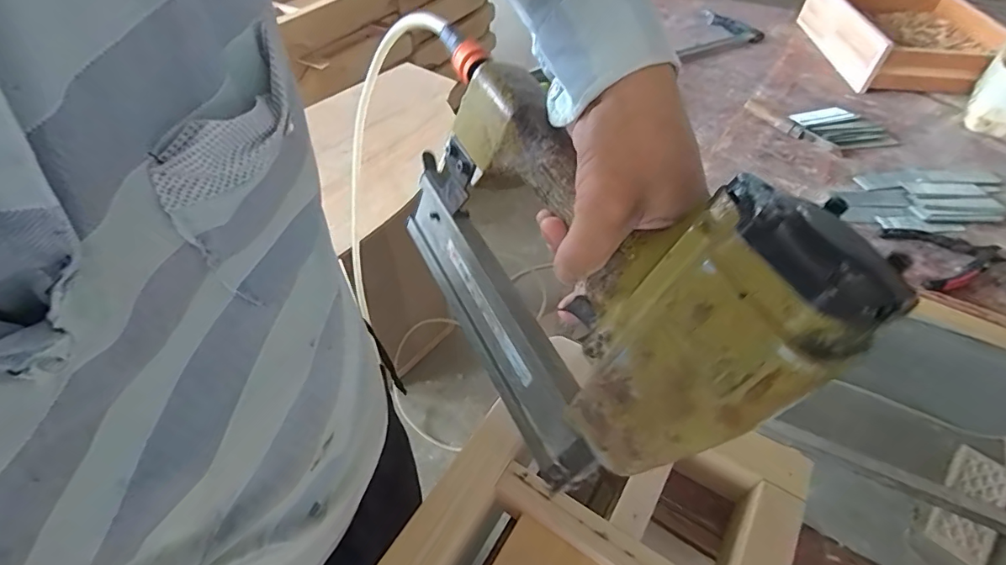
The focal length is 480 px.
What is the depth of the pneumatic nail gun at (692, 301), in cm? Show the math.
Edges: (489, 59), (705, 450)
Physical size ≈ 29.4 cm
Size in pixels = √((705 − 489)² + (450 − 59)²) = 447 px
Distance from the camera = focal length × physical size ÷ size in pixels = 480 × 29.4 ÷ 447 = 31.6 cm
